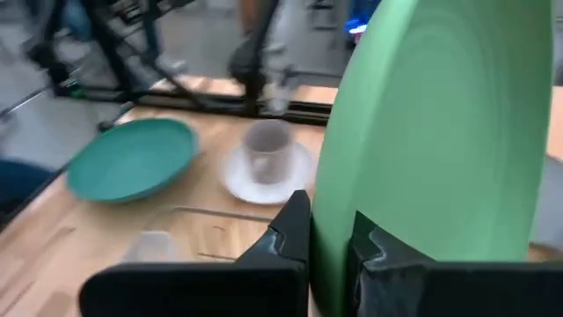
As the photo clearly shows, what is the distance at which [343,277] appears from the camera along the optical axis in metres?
0.07

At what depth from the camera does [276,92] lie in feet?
2.57

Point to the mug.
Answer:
[266, 151]

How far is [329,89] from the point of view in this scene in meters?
0.87

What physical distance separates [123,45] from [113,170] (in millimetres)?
337

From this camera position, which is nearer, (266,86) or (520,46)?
(520,46)

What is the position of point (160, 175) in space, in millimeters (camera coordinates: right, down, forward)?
(-253, 38, 596)

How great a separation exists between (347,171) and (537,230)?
609mm

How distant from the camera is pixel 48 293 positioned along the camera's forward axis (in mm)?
454

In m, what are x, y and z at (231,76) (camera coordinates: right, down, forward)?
(-0.119, -0.191, 0.678)

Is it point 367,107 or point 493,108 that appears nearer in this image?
point 367,107

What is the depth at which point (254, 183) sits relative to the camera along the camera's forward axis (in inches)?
23.41

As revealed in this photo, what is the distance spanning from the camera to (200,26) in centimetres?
326.7

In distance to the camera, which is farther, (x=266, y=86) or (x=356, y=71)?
(x=266, y=86)

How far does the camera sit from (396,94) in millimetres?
130

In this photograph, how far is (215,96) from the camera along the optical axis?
826 millimetres

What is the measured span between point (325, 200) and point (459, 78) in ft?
0.41

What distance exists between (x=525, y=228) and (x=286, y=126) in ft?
1.44
